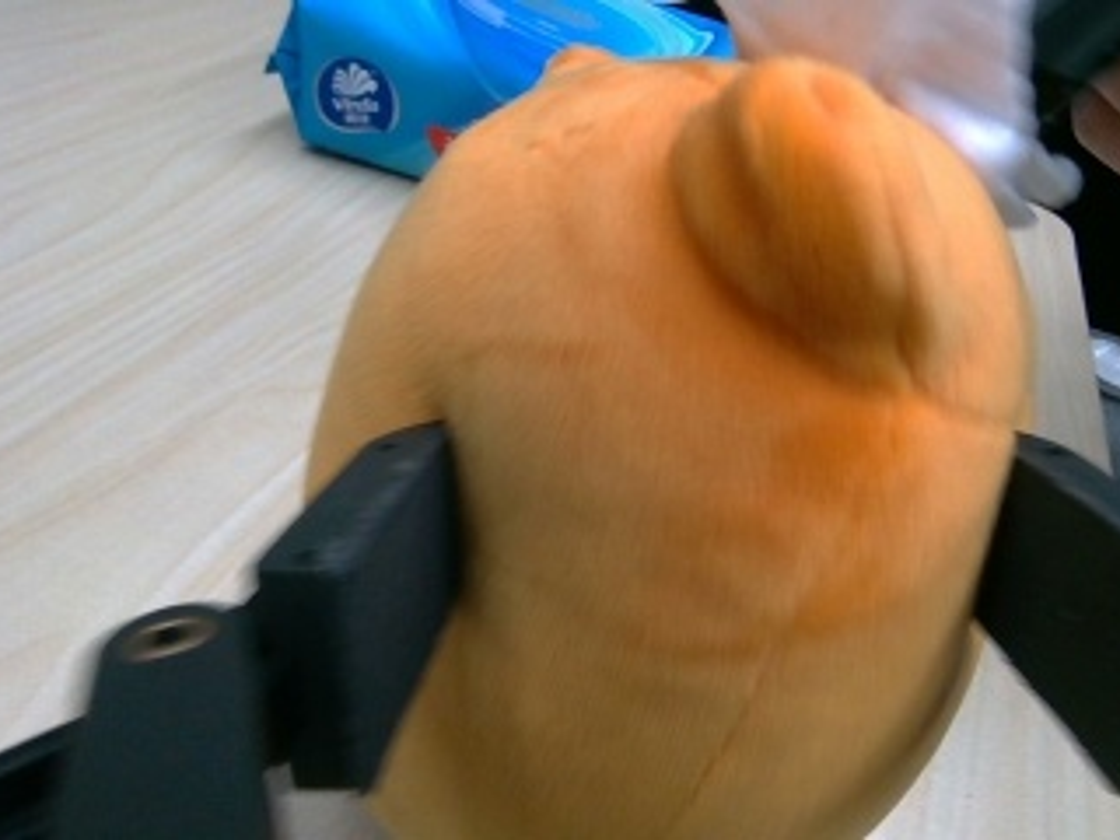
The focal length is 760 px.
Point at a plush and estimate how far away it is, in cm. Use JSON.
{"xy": [687, 306], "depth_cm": 7.6}
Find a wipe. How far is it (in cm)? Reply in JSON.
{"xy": [936, 50], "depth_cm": 9.3}
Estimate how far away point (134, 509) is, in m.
0.182
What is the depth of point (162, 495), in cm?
18.6
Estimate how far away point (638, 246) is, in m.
0.077
